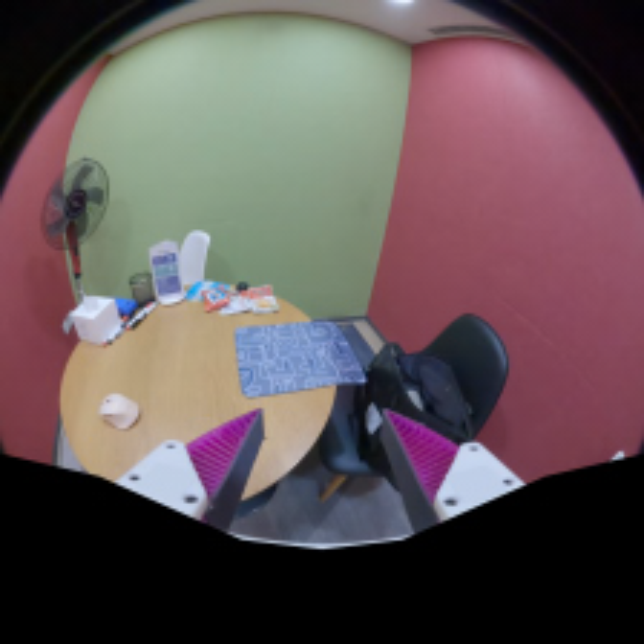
Q1. The black chair at pixel (481, 355) closer than 1000 millimetres to the lens?
A1. Yes.

Q2. Camera-to-grey-blue patterned mouse mat at pixel (297, 355) range (mm)?
A2. ~619 millimetres.

Q3. Hey, which is nearer the camera, the white jug at pixel (196, 265) or the dark bowl at pixel (139, 288)?
A3. The dark bowl.

Q4. which is deeper the round wooden table at pixel (188, 375) or pixel (481, 277)
A4. Pixel (481, 277).

Q5. Estimate how far from the lens pixel (240, 171) is. I need it in mm.
A5. ~1222 millimetres.

